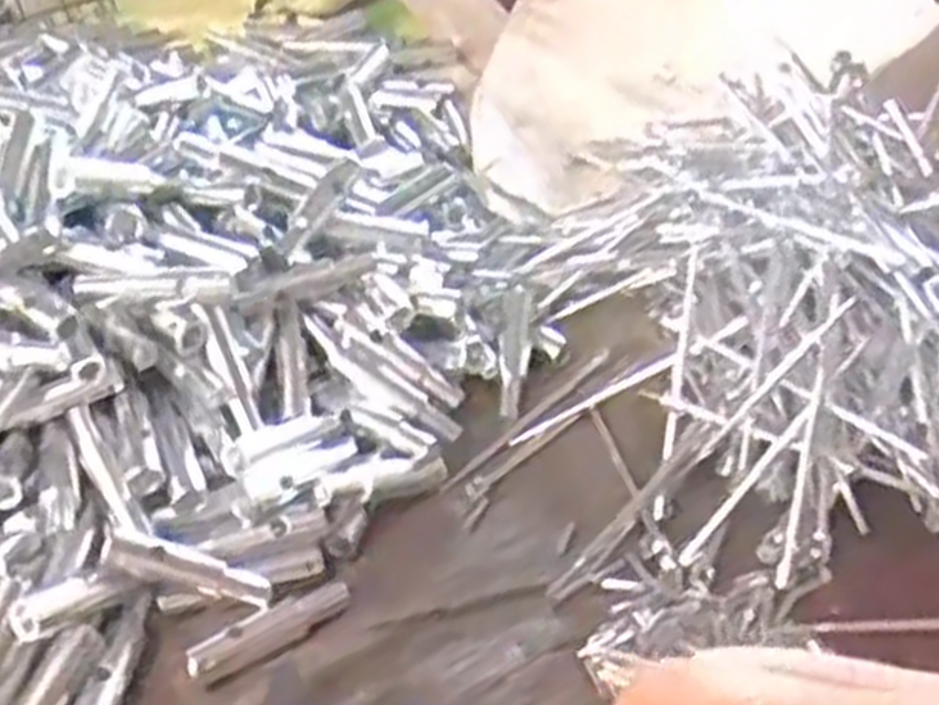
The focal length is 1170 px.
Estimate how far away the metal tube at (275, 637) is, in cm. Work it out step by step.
Edges: (186, 672), (350, 592)
Real size ≈ 5.3 cm
Size in the image = sqrt((350 - 186)^2 + (672 - 592)^2) = 182 px
Depth = focal length * real size / size in the image = 1170 * 5.3 / 182 = 34.1 cm
